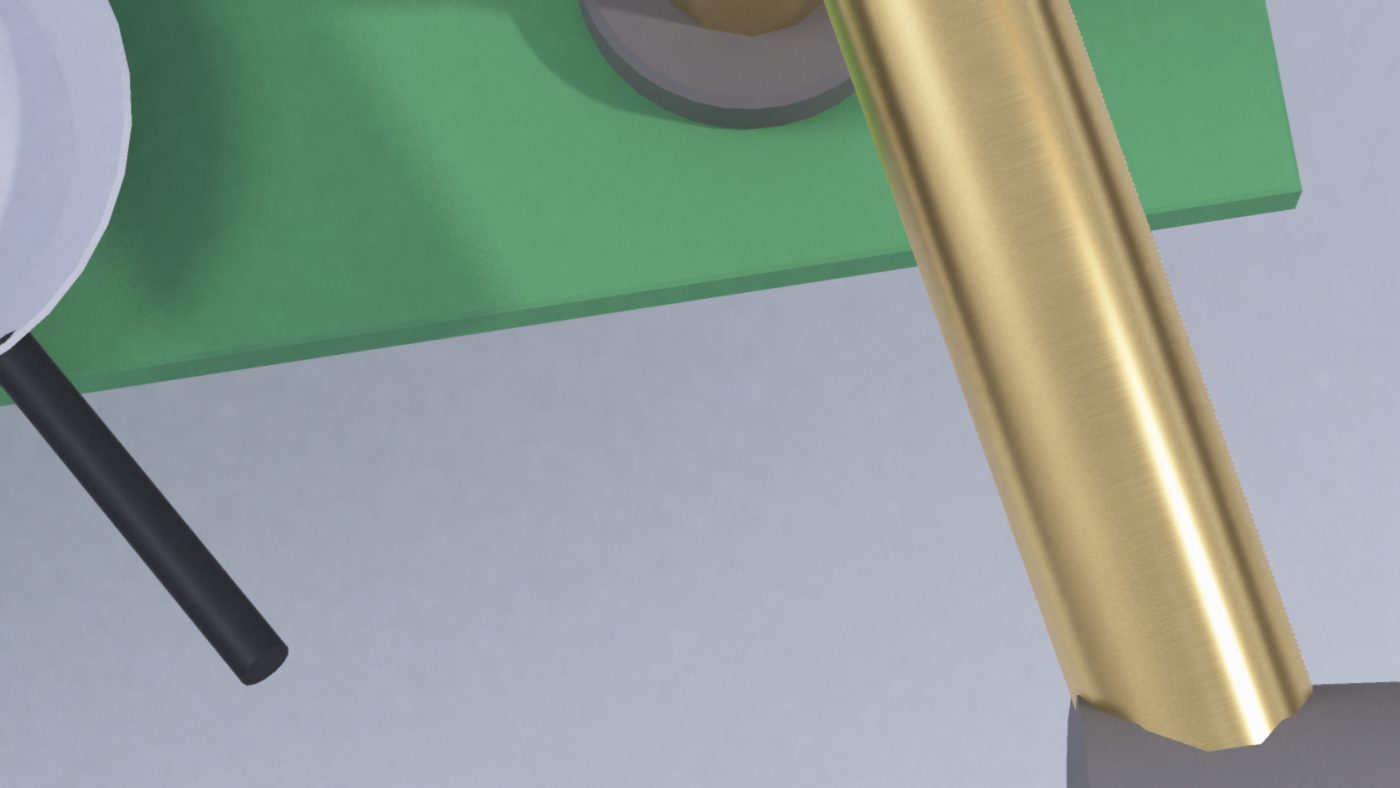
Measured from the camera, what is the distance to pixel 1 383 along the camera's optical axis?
6.656 ft

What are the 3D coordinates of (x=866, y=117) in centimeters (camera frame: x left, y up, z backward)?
(-5.8, 9.6, -182.3)

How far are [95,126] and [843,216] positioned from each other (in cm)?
29.9

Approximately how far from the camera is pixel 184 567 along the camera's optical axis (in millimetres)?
1982

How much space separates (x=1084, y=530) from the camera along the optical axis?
1.791 meters

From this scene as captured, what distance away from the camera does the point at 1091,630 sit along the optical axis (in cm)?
179.7

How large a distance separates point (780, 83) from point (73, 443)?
0.312 metres

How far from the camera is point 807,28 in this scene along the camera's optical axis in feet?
6.784

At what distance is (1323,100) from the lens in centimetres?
291.1

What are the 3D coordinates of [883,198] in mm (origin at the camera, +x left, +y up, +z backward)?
(-73, 78, -2087)

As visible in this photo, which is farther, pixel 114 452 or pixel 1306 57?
pixel 1306 57

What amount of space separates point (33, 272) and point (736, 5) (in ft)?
0.982

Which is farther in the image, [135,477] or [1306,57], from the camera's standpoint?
[1306,57]

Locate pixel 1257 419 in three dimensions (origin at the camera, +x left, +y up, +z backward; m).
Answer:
(-0.306, -0.014, -2.867)

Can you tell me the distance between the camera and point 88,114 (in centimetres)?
207.7

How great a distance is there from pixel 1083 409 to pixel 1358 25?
117.9 cm

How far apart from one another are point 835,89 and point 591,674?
2.676 feet

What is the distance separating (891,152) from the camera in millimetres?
1813

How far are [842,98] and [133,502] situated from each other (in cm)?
33.0

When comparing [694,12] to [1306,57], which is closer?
[694,12]

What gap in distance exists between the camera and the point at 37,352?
202.7cm
